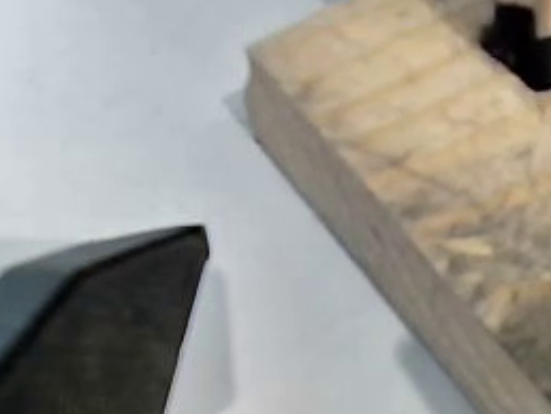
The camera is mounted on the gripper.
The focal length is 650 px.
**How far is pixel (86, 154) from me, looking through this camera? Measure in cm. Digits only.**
13.8

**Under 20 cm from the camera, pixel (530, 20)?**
yes

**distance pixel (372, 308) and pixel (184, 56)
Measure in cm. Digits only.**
7.1

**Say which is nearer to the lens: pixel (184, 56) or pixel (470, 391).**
pixel (470, 391)

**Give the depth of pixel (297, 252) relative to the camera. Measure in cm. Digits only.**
12.5

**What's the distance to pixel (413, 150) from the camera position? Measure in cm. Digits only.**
10.4

